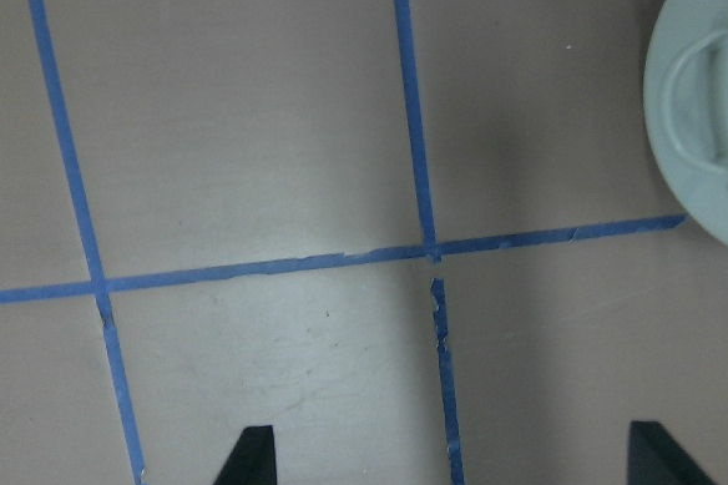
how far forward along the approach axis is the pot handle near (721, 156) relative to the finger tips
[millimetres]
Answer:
Around 177 millimetres forward.
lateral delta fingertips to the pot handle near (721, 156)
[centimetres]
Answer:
16.9 centimetres to the right, approximately.
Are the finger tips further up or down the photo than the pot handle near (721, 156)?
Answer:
The finger tips are further down in the photo.
